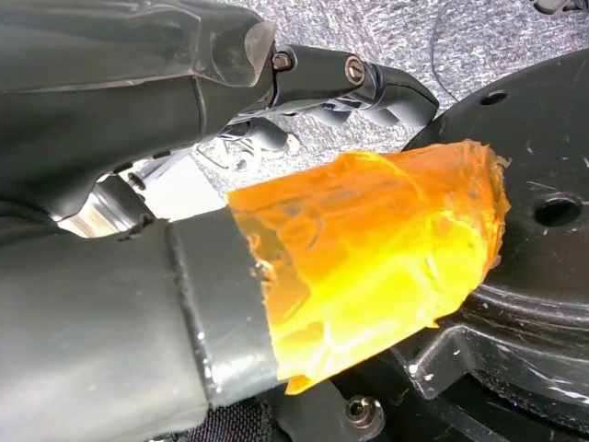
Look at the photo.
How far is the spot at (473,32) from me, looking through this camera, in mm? 597
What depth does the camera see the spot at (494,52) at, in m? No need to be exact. 0.60
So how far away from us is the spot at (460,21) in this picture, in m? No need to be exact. 0.60
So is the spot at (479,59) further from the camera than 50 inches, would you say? no
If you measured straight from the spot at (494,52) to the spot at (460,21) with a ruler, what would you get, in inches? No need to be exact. 3
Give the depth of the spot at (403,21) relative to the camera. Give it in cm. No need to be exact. 65
